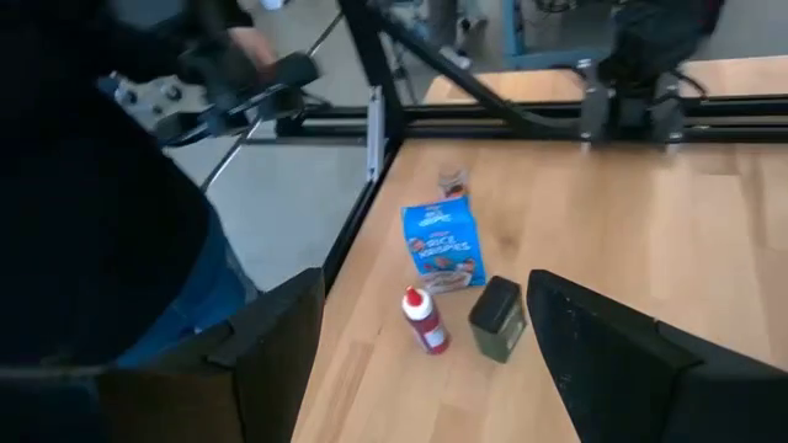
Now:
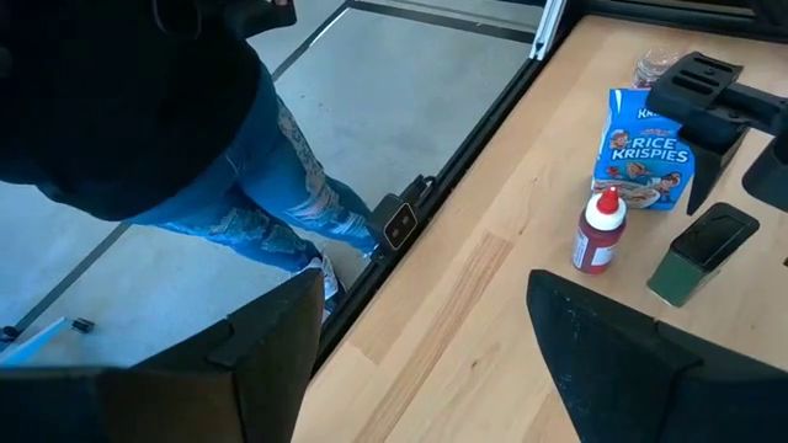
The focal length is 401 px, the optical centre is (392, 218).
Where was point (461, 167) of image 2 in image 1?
[324, 287]
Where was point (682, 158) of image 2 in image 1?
[466, 247]
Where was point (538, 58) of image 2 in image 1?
[374, 180]
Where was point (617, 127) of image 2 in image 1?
[411, 236]
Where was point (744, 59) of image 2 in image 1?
[515, 155]
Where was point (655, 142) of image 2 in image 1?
[442, 240]
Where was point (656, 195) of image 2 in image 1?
[468, 275]
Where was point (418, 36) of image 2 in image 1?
[307, 159]
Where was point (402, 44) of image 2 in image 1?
[294, 169]
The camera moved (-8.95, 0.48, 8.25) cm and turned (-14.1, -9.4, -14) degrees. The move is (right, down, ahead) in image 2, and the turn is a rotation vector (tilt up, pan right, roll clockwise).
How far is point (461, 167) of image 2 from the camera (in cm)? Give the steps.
In image 1: (324, 287)
Lens distortion: small
With the camera's turn undone = (324, 287) rotated by (14.1, 9.4, 14) degrees = (388, 178)
Disparity in x = 388 − 461 = -73 px
Pixels from centre = 388 − 392 = -4 px
Depth = (focal length × move right − pixels from centre × move ahead) ÷ disparity = (401 × (-8.95) − (-4) × 8.25) ÷ (-73) = (-3588.95 − (-33)) ÷ (-73) = -3555.95 ÷ (-73) = 48.7 cm
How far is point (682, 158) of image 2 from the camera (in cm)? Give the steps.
In image 1: (466, 247)
Lens distortion: small
With the camera's turn undone = (466, 247) rotated by (14.1, 9.4, 14) degrees = (540, 174)
Disparity in x = 540 − 682 = -142 px
Pixels from centre = 540 − 392 = 148 px
Depth = (focal length × move right − pixels from centre × move ahead) ÷ disparity = (401 × (-8.95) − 148 × 8.25) ÷ (-142) = (-3588.95 − 1221) ÷ (-142) = -4809.95 ÷ (-142) = 33.9 cm
